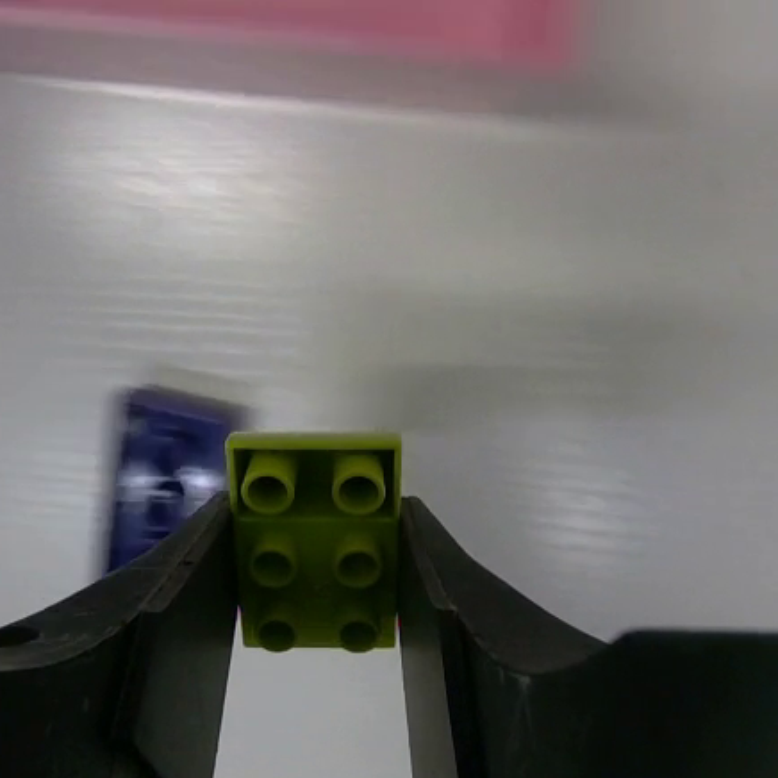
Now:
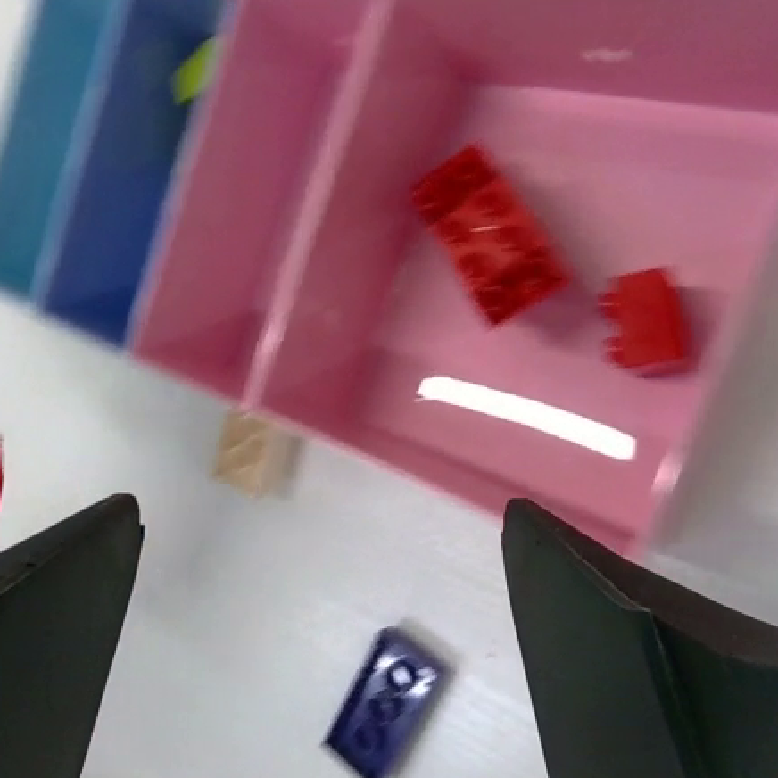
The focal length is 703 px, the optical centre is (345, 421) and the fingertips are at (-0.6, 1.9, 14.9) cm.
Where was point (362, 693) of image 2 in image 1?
[127, 485]
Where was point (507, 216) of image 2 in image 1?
out of view
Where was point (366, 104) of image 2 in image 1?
out of view
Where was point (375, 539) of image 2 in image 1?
[67, 256]
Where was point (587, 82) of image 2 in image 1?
out of view
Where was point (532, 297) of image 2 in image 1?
out of view
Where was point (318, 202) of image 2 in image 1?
out of view
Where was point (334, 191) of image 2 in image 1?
out of view
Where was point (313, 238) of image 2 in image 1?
out of view
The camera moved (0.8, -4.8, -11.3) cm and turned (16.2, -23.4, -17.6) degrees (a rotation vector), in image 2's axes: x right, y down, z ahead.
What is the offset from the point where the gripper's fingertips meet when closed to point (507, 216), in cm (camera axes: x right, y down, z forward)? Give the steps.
Match in image 1: out of view, so can't triangulate
Estimated depth ≈ 24.9 cm
Right of the camera = (x − centre x) × depth ÷ focal length = (507 − 345) × 24.9 ÷ 703 = 5.7 cm
Down from the camera = (y − centre y) × depth ÷ focal length = (216 − 421) × 24.9 ÷ 703 = -7.3 cm
Offset = (right, down, depth) − fingertips = (5.7, -7.3, 24.9) − (-0.6, 1.9, 14.9) = (6.3, -9.2, 10.0) cm
Would closing now pinch that exact spot? no
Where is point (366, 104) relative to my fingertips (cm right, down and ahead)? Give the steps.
Match in image 1: out of view, so can't triangulate
Estimated depth ≈ 26.0 cm
Right of the camera = (x − centre x) × depth ÷ focal length = (366 − 345) × 26.0 ÷ 703 = 0.8 cm
Down from the camera = (y − centre y) × depth ÷ focal length = (104 − 421) × 26.0 ÷ 703 = -11.7 cm
Offset = (right, down, depth) − fingertips = (0.8, -11.7, 26.0) − (-0.6, 1.9, 14.9) = (1.4, -13.6, 11.1) cm
Would closing now pinch that exact spot? no
